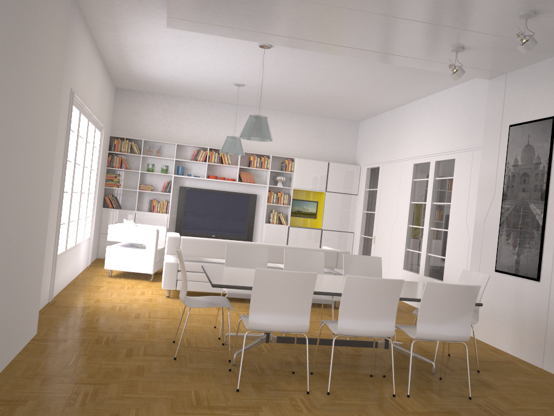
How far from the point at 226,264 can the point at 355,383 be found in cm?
203

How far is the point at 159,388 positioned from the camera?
12.7 feet

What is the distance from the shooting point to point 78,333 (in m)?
5.10

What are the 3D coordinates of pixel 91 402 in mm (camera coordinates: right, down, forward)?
(-1205, 1261, 3486)

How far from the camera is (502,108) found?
6715 millimetres

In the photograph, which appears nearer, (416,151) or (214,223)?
(416,151)

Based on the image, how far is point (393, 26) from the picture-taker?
5453 millimetres

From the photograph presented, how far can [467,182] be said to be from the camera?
7.62 metres

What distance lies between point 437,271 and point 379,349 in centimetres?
298

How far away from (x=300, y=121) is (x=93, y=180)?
4729mm

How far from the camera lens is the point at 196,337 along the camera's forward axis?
5400 mm

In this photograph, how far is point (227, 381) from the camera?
4170 millimetres

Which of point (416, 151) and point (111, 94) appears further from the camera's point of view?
point (111, 94)

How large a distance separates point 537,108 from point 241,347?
419cm

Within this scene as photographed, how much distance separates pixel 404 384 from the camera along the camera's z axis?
180 inches

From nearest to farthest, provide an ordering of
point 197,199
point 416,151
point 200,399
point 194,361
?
point 200,399 < point 194,361 < point 416,151 < point 197,199

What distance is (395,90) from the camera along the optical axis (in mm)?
8887

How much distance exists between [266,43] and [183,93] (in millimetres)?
4892

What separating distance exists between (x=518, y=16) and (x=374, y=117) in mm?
6483

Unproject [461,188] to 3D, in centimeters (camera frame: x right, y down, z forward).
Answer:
(266, -27, 775)

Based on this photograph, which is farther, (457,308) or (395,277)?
(395,277)

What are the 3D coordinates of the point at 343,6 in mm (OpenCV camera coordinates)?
(626, -1894, 5042)

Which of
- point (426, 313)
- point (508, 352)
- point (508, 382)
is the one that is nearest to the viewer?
point (426, 313)
